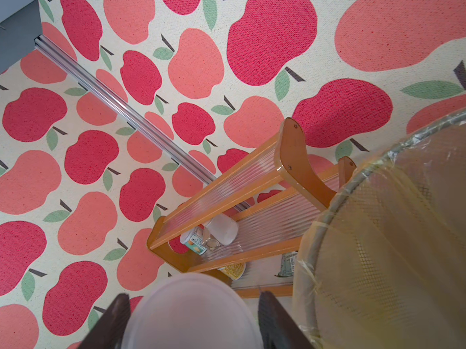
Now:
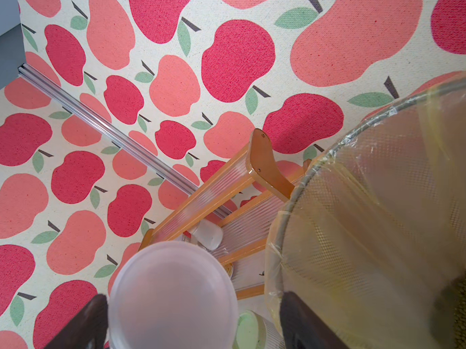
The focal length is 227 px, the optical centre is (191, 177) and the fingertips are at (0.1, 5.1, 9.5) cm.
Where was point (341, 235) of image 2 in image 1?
[388, 257]
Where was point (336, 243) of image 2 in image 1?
[380, 265]
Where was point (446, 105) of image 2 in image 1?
out of view
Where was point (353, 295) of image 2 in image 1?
[398, 332]
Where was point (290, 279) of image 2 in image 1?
[324, 308]
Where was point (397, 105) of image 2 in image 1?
out of view
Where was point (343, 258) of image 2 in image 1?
[388, 283]
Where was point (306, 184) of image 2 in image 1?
[352, 192]
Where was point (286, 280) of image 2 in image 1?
[319, 309]
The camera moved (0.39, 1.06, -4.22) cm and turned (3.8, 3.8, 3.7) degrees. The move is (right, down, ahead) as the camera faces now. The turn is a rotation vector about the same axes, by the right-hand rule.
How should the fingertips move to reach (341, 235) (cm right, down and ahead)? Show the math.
Same point in image 1: (388, 257)
Lens distortion: small
Corrected for the turn = (388, 257) rotated by (-3.8, -3.8, -3.7) degrees = (372, 257)
Parallax in x = 372 - 341 = 31 px
Pixels from centre = 372 - 191 = 181 px
Depth = (focal length * move right - pixels from centre * move ahead) / parallax = (227 * 0.39 - 181 * (-4.22)) / 31 = (88.53 - (-763.82)) / 31 = 852.35 / 31 = 27.5 cm
Right of the camera: about 18.2 cm
Down from the camera: about 6.6 cm
From the fingertips = (right, down, depth) - fingertips = (18.2, 6.6, 27.5) - (0.1, 5.1, 9.5) = (18.1, 1.5, 18.0) cm
Between the fingers? no
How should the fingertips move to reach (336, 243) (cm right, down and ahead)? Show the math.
Same point in image 1: (380, 265)
Lens distortion: small
Corrected for the turn = (380, 265) rotated by (-3.8, -3.8, -3.7) degrees = (366, 266)
Parallax in x = 366 - 336 = 30 px
Pixels from centre = 366 - 191 = 175 px
Depth = (focal length * move right - pixels from centre * move ahead) / parallax = (227 * 0.39 - 175 * (-4.22)) / 30 = (88.53 - (-738.5)) / 30 = 827.03 / 30 = 27.6 cm
Right of the camera: about 17.7 cm
Down from the camera: about 7.5 cm
From the fingertips = (right, down, depth) - fingertips = (17.7, 7.5, 27.6) - (0.1, 5.1, 9.5) = (17.6, 2.4, 18.1) cm
Between the fingers? no
